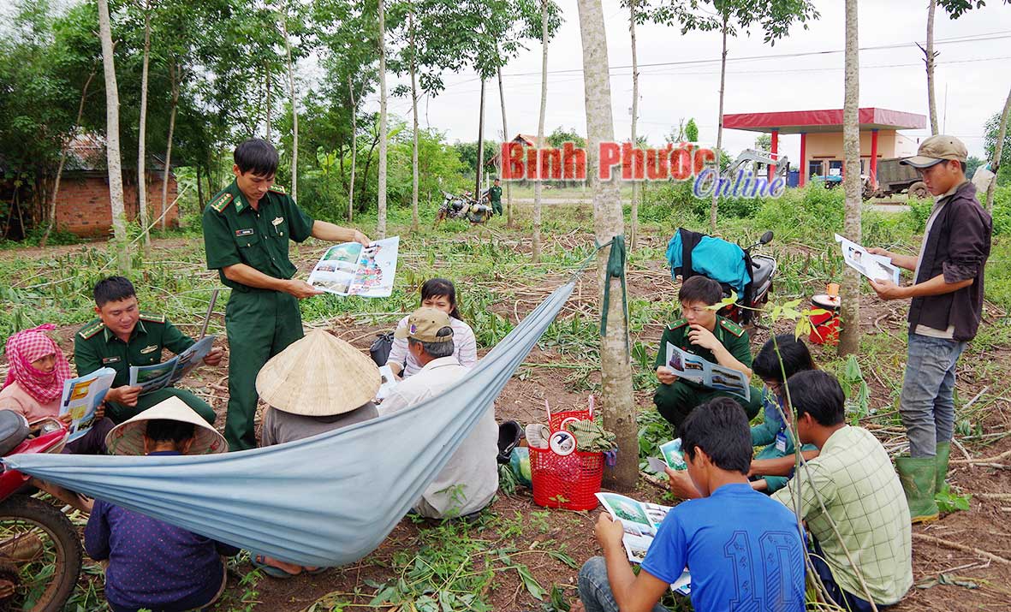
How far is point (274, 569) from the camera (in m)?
2.252
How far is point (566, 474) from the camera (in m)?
2.672
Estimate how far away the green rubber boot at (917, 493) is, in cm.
260.7
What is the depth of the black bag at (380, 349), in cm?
393.6
